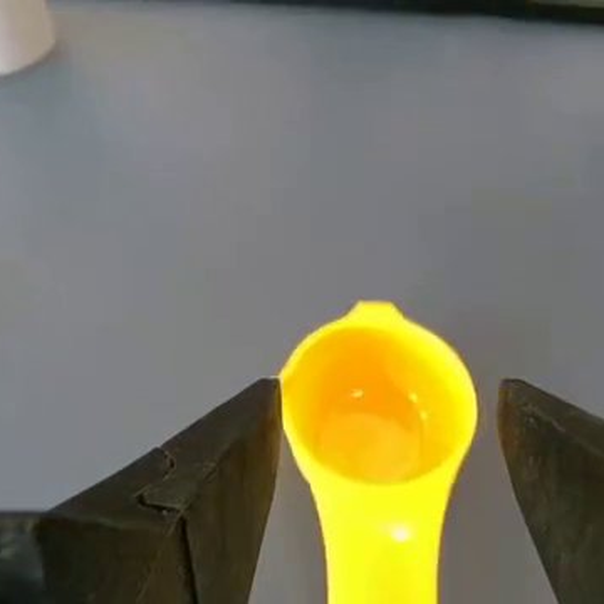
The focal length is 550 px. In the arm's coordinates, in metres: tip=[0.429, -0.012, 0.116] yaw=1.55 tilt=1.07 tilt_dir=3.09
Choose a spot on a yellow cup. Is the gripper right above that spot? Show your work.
Yellow cup: pixel (380, 408)
Going straight down, the gripper lands at: (362, 529)
Error right in the image ~ 0.011 m
Error up in the image ~ 0.062 m
Image right, in the arm's axes = (cos(yaw), sin(yaw)) = (cos(1.55), sin(1.55)) = (0.021, 1.000)
Image up, in the arm's axes = (-sin(yaw), cos(yaw)) = (-1.000, 0.021)
Move = error right * image right + error up * image up = 0.011 * (0.021, 1.000) + 0.062 * (-1.000, 0.021) = (-0.062, 0.012) m
New position = tip + move = (0.429, -0.012) + (-0.062, 0.012) = (0.367, 0.000) m
Distance to move = sqrt((-0.062)**2 + 0.012**2) = 0.063 m
Lined up (within 0.02 m)? 0.063 >= 0.02, so no
